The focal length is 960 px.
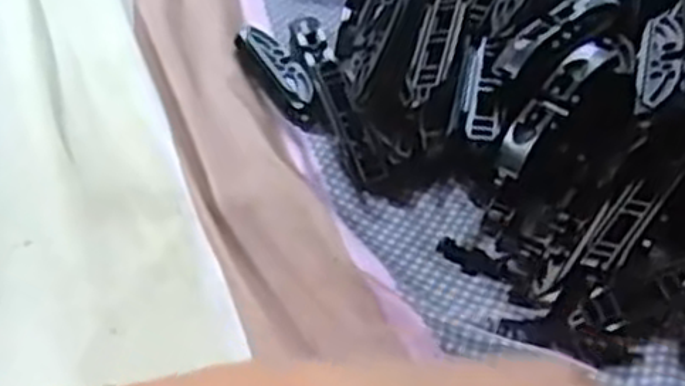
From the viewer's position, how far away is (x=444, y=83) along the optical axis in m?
0.47

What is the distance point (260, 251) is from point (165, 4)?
21.1cm

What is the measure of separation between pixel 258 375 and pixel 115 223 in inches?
8.67

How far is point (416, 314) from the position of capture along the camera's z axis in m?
0.43

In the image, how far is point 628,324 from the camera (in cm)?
42.4

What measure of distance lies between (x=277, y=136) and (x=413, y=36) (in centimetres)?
8.6

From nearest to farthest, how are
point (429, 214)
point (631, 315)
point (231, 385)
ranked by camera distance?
1. point (231, 385)
2. point (631, 315)
3. point (429, 214)

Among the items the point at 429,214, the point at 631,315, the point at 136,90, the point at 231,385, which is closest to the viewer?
the point at 231,385

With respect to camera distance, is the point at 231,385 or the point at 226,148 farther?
the point at 226,148

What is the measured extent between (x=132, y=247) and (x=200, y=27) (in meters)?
0.17

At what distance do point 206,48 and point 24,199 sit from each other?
14.1 centimetres

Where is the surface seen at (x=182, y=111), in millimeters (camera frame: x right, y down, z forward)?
(-87, -44, 516)

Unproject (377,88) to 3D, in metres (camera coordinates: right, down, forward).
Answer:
(0.017, -0.052, 0.490)

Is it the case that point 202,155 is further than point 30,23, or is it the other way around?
point 30,23

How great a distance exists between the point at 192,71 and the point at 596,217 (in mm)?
234

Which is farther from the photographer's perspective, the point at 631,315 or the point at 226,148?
the point at 226,148

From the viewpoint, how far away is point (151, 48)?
556mm

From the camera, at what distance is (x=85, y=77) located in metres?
0.54

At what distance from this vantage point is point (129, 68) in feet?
1.78

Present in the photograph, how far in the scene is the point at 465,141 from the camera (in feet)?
1.52

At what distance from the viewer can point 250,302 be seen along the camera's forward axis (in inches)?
17.04

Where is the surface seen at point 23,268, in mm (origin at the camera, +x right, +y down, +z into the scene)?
(-154, 36, 450)

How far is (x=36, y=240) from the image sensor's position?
1.519 feet
